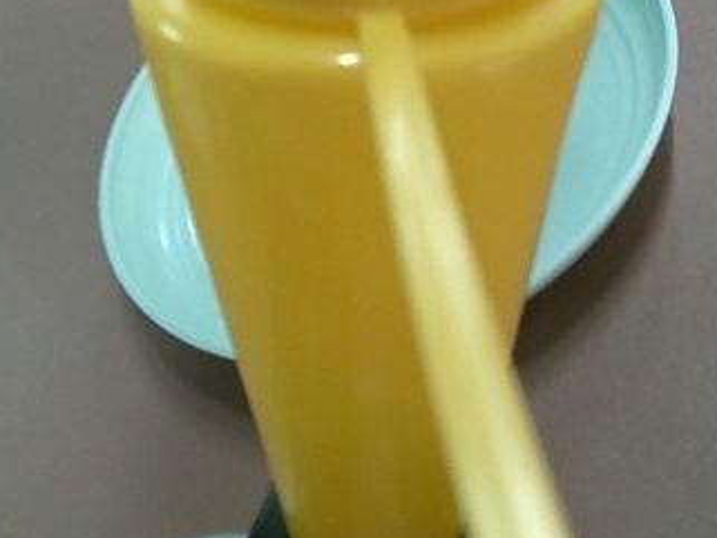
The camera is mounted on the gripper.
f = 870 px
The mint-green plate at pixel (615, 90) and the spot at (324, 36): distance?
Approximately 8.3 inches
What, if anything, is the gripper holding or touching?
The gripper is not clearly visible, so it cannot be determined with certainty whether it is holding or touching anything.
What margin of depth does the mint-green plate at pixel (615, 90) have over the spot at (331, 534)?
Approximately 5.7 inches
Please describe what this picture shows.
The picture shows a close, slightly blurred view of a glossy yellow container with a paler yellow strip or handle along its front, in front of a pale green dish on a brownish-grey surface.
